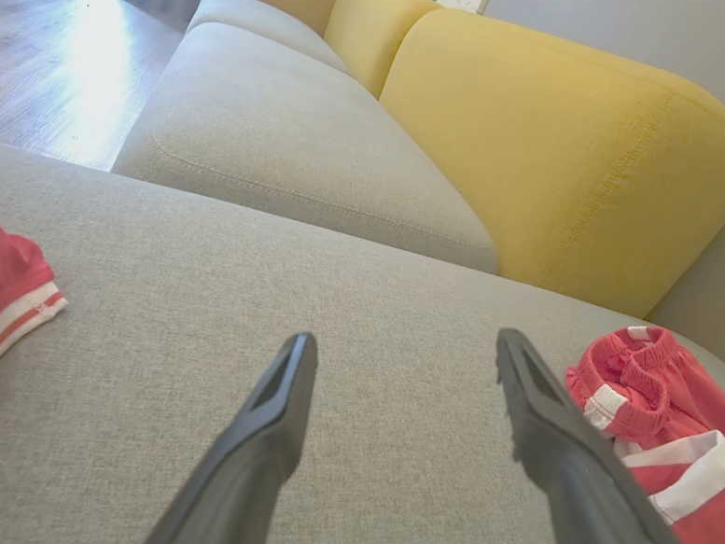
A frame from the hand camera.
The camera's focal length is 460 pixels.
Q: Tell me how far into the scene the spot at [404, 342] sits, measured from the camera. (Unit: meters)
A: 0.311 meters
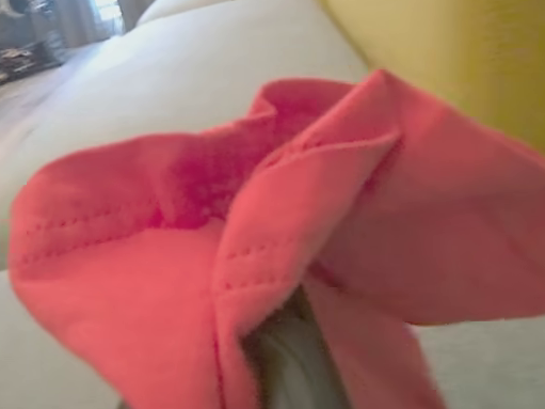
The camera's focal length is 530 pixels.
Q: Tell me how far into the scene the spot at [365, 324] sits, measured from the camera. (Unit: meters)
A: 0.121 meters
